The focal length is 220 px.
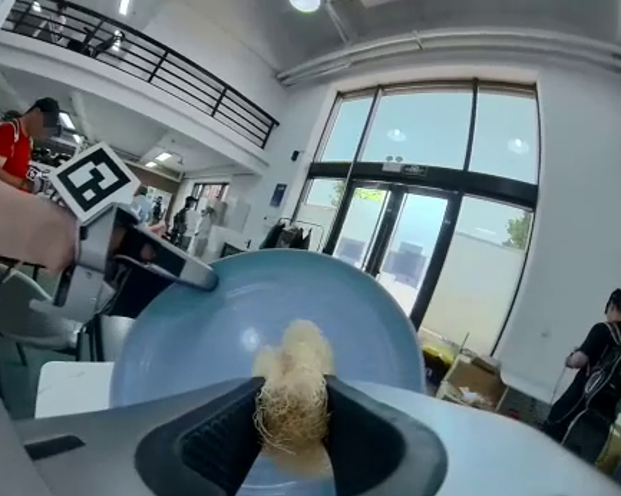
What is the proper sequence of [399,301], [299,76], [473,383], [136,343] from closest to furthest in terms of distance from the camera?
[136,343], [473,383], [399,301], [299,76]

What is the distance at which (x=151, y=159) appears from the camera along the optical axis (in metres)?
5.052

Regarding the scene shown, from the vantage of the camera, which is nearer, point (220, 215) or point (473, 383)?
point (473, 383)

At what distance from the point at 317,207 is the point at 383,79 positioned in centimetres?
266.2

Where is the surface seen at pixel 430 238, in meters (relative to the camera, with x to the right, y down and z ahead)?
(1.545, -0.139, 2.623)

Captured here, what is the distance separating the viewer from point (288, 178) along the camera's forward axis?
157.18 inches

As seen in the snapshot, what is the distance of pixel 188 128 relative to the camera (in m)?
3.204

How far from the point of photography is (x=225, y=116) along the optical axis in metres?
3.779

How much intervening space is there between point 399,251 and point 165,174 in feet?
24.002

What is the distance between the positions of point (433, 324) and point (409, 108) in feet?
10.989

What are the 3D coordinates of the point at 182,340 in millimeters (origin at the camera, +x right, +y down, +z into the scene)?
(-137, 98, 196)

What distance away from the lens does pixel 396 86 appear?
11.000ft

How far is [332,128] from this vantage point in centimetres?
408.0

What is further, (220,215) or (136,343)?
(220,215)

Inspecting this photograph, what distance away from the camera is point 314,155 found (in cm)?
406.8

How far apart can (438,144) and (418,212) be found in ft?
3.610

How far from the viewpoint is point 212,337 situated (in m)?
0.205
